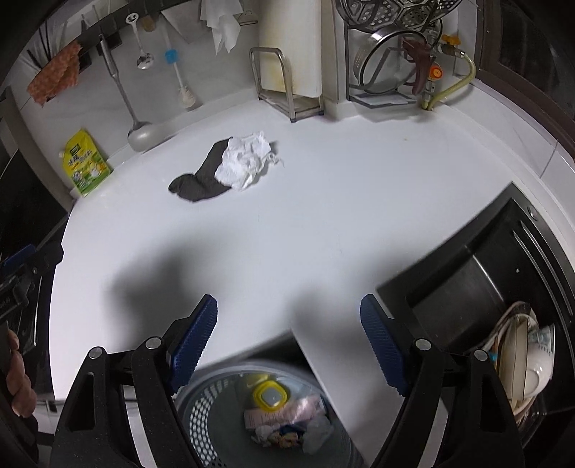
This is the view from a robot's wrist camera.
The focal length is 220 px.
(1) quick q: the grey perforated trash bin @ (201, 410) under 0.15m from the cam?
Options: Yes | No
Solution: No
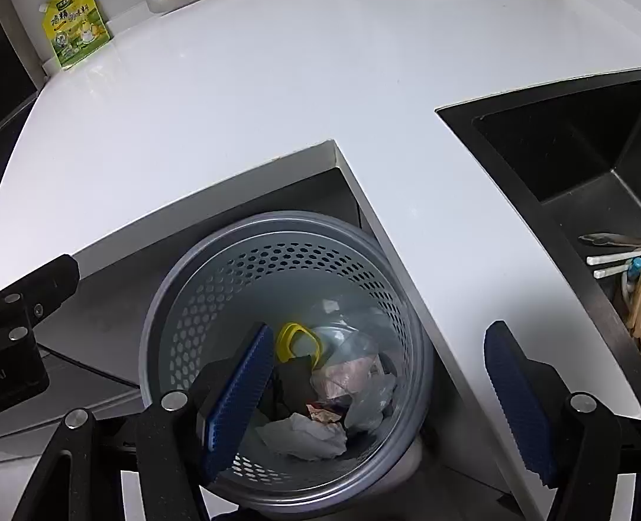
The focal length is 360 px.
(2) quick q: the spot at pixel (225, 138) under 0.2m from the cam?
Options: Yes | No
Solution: No
